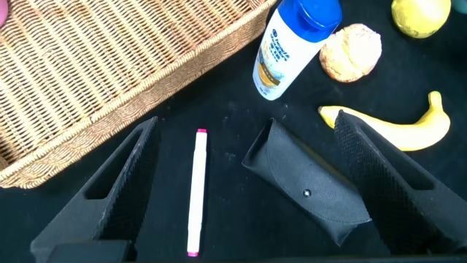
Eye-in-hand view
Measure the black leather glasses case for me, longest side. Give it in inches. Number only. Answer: 6.1
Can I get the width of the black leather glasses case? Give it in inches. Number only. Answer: 2.4
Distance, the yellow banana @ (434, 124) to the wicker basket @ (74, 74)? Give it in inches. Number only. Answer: 19.0
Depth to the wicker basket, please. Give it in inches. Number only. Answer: 12.1
